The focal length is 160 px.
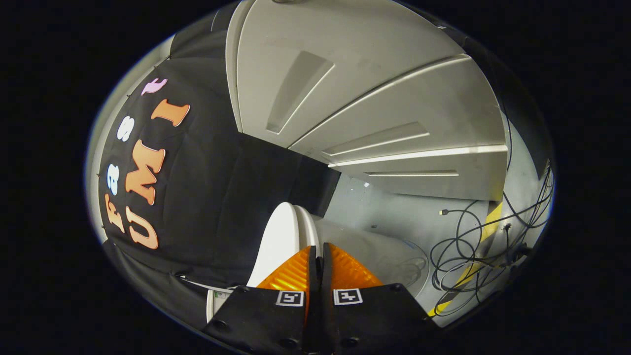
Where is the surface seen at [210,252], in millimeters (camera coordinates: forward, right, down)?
(797, -776, 590)

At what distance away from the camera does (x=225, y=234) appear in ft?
2.790

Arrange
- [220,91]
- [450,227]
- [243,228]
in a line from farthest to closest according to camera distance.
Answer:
[243,228] → [220,91] → [450,227]

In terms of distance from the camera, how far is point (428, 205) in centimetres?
40.4

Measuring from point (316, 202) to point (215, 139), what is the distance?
79.4 cm

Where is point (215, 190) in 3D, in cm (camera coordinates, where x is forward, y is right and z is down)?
(77.9, -61.2, 6.8)

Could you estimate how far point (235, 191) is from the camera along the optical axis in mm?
848

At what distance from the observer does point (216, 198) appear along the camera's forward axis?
790mm

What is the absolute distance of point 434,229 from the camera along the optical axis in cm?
35.2

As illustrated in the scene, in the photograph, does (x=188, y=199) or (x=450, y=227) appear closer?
(x=450, y=227)

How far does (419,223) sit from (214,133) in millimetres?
1062

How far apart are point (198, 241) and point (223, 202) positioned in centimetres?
40.5

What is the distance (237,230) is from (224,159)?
53.5 cm

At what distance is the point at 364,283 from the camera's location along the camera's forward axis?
0.257 feet

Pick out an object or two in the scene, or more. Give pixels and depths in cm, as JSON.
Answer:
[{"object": "dark panel", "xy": [315, 182], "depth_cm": 107.1}]

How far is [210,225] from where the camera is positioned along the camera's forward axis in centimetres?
78.6

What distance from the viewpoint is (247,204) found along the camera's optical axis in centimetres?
90.3

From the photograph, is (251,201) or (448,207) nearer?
(448,207)
